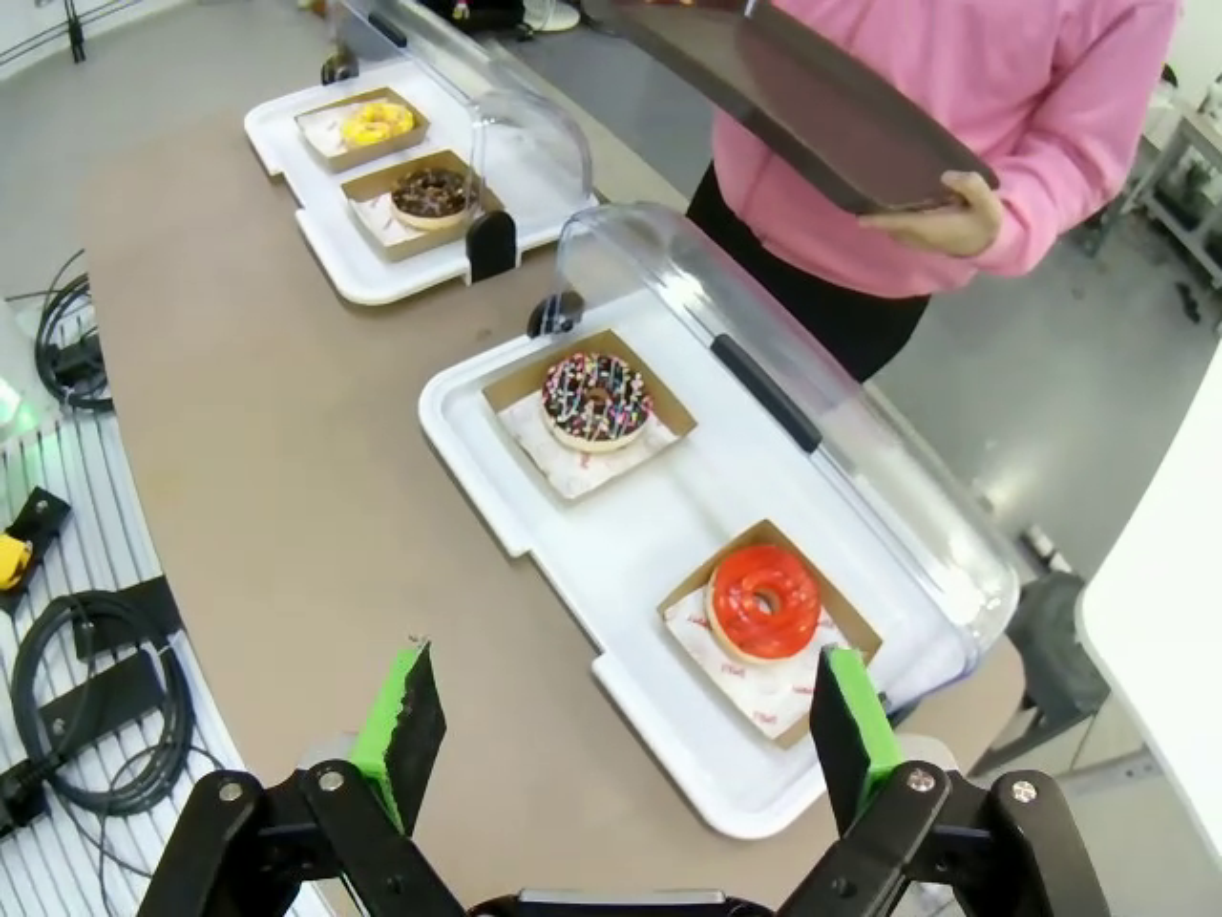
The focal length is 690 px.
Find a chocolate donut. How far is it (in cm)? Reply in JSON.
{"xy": [596, 400], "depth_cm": 58.3}
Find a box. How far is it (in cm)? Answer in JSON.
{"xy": [757, 535], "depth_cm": 55.2}
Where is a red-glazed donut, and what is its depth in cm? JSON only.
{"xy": [766, 606], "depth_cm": 52.0}
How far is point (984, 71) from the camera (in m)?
0.487
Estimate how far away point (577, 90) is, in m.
2.585
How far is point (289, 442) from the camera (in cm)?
55.8
